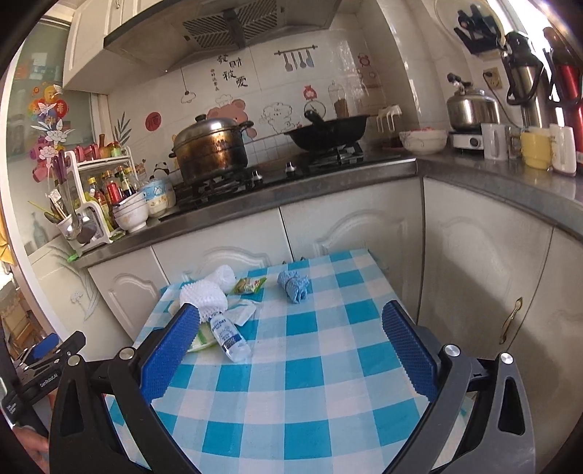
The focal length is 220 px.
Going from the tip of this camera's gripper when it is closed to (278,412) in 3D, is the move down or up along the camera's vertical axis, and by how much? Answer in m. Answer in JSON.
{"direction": "down", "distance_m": 0.193}

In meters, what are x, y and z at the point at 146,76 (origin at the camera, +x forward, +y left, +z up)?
(0.762, 0.788, 0.887)

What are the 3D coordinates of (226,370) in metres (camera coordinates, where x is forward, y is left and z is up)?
(0.320, 0.112, -0.215)

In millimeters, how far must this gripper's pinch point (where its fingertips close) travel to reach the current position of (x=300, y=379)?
226

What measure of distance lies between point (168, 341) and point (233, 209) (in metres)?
0.484

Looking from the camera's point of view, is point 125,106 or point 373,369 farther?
point 125,106

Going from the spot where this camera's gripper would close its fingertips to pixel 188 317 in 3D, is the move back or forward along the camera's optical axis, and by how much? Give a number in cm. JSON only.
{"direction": "back", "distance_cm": 2.8}

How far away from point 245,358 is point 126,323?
29.56 inches

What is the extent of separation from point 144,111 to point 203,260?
3.087ft

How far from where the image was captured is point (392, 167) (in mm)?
516

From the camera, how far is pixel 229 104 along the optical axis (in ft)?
2.919

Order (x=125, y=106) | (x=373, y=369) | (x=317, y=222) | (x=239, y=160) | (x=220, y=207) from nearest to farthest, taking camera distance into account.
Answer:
1. (x=373, y=369)
2. (x=220, y=207)
3. (x=317, y=222)
4. (x=239, y=160)
5. (x=125, y=106)

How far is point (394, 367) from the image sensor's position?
26.0 centimetres

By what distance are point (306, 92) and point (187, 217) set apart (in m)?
0.801

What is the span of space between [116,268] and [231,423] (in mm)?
688

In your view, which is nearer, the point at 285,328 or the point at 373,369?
the point at 373,369

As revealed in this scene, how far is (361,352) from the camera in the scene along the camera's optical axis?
30.3 cm

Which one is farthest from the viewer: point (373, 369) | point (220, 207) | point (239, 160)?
point (239, 160)

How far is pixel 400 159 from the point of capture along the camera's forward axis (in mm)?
516

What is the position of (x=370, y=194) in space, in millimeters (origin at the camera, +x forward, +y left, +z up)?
(566, -205, 125)

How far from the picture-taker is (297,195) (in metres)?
0.536

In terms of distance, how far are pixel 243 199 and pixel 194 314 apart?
450 mm

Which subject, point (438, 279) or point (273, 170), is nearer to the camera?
point (438, 279)

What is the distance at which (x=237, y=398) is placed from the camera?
265 millimetres

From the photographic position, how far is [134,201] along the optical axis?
1.863 feet

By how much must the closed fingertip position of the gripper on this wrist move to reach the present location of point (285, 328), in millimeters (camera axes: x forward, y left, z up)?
(262, 15, -123)

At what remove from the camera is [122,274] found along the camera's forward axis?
2.048ft
